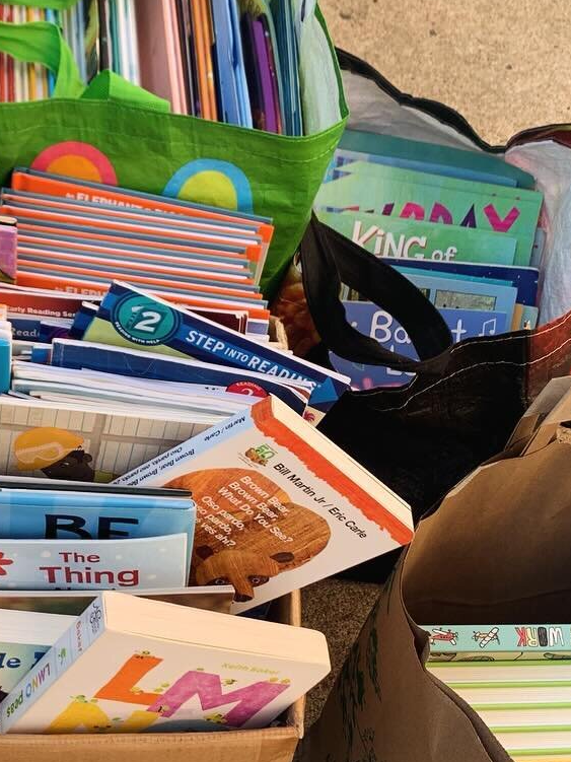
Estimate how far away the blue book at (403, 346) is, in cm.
166.5
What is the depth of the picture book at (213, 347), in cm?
123.6
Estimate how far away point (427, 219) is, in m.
1.726
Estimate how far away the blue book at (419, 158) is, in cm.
175.8
